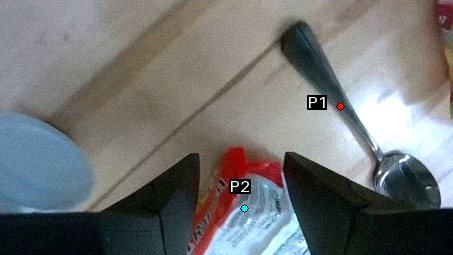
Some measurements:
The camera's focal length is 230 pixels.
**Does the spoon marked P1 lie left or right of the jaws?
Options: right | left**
right

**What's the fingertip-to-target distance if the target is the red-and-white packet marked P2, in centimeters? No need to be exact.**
2 cm

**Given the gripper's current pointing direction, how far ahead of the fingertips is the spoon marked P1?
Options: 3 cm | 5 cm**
5 cm

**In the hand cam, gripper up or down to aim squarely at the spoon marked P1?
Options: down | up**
up

